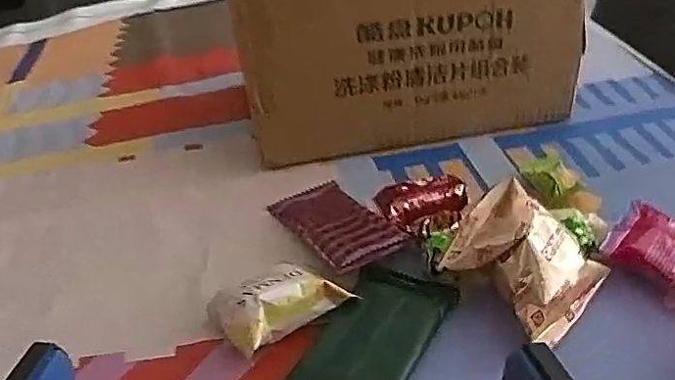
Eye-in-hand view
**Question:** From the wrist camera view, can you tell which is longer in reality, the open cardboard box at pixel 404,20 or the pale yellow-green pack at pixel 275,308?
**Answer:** The open cardboard box

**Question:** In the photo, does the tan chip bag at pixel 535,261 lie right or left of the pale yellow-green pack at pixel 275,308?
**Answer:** Right

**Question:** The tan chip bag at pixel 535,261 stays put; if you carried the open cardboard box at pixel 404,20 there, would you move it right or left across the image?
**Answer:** Right

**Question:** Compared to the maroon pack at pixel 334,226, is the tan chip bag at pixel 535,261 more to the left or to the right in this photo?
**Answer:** Right

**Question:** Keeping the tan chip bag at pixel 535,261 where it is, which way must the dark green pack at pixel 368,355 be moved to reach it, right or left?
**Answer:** Right

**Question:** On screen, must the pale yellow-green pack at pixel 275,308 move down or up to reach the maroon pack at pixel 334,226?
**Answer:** Up

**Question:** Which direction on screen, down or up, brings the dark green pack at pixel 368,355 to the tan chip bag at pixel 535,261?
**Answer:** Up

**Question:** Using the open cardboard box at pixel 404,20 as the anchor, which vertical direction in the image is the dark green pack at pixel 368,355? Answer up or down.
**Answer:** Down

